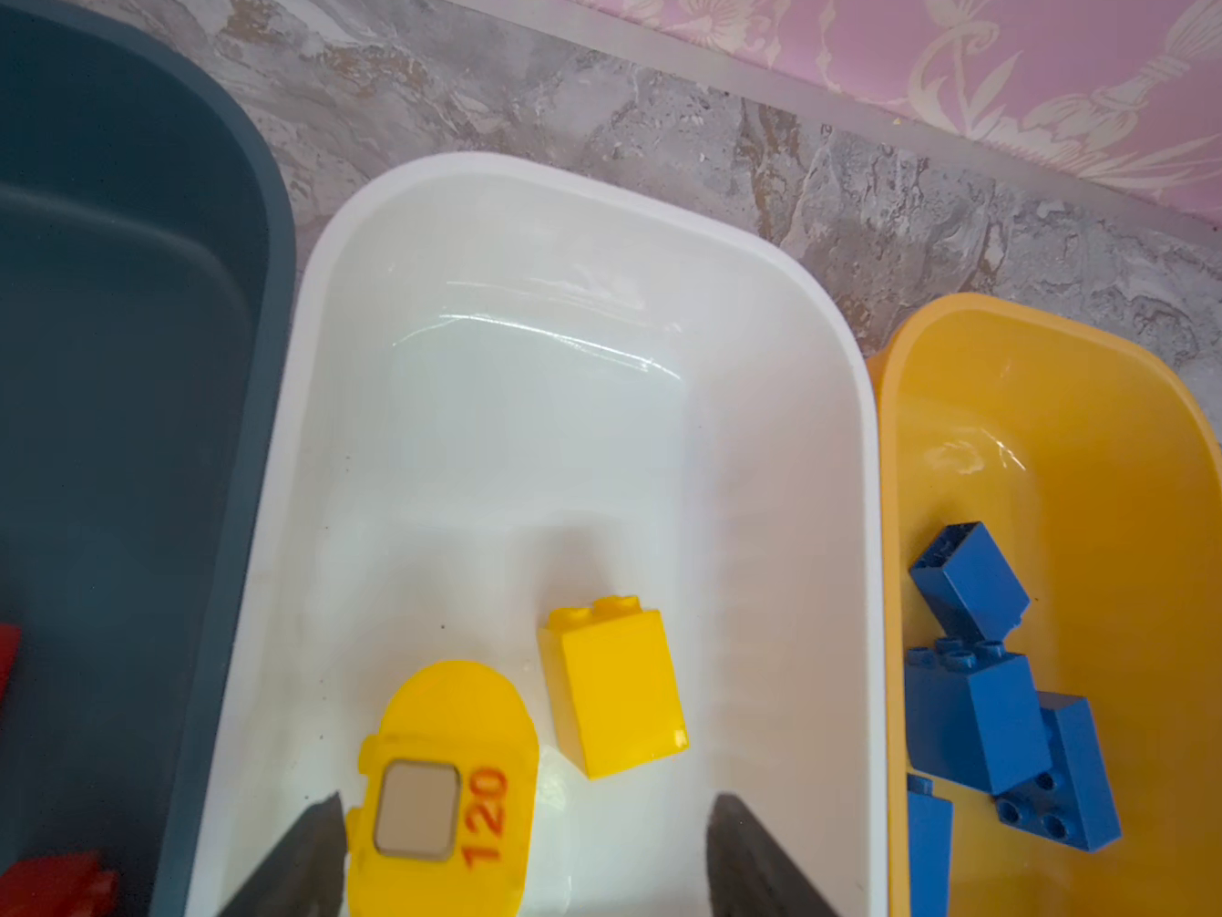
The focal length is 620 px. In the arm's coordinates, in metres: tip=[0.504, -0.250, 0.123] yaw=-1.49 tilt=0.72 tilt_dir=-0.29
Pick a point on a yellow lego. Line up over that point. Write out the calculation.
Yellow lego: pixel (603, 646)
Going straight down, the gripper lands at: (471, 779)
Offset right in the image ≈ 0.048 m
Offset up in the image ≈ 0.021 m
Image right, in the arm's axes = (cos(yaw), sin(yaw)) = (cos(-1.49), sin(-1.49)) = (0.081, -0.997)
Image up, in the arm's axes = (-sin(yaw), cos(yaw)) = (0.997, 0.081)
Move = offset right · image right + offset up · image up = 0.048 · (0.081, -0.997) + 0.021 · (0.997, 0.081) = (0.025, -0.046) m
Target = tip + move = (0.504, -0.250) + (0.025, -0.046) = (0.529, -0.296) m
Distance to move = √(0.025² + (-0.046)²) = 0.052 m
Lined up to begin with (within 0.02 m)? 0.052 ≥ 0.02, so no
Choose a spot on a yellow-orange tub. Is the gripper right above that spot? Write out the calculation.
Yellow-orange tub: pixel (1047, 434)
Going straight down, the gripper lands at: (471, 779)
Offset right in the image ≈ 0.263 m
Offset up in the image ≈ 0.099 m
Image right, in the arm's axes = (cos(yaw), sin(yaw)) = (cos(-1.49), sin(-1.49)) = (0.081, -0.997)
Image up, in the arm's axes = (-sin(yaw), cos(yaw)) = (0.997, 0.081)
Move = offset right · image right + offset up · image up = 0.263 · (0.081, -0.997) + 0.099 · (0.997, 0.081) = (0.120, -0.254) m
Target = tip + move = (0.504, -0.250) + (0.120, -0.254) = (0.624, -0.504) m
Distance to move = √(0.120² + (-0.254)²) = 0.281 m
Lined up (within 0.02 m)? 0.281 ≥ 0.02, so no
